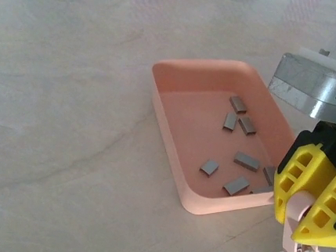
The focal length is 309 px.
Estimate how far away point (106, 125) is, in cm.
33.0
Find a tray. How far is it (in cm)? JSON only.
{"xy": [167, 129], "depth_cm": 29.8}
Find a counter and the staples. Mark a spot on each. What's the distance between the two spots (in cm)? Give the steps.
Counter: pixel (49, 136), depth ≈ 30.7 cm
Staples: pixel (246, 162), depth ≈ 33.0 cm
Offset in the image plane ≈ 20.3 cm
Depth offset = 33.0 − 30.7 = 2.3 cm
Total distance = √(offset in the image plane² + depth offset²) = √(20.3² + 2.3²) = 20.4 cm
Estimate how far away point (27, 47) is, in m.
0.375
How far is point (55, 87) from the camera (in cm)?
34.6
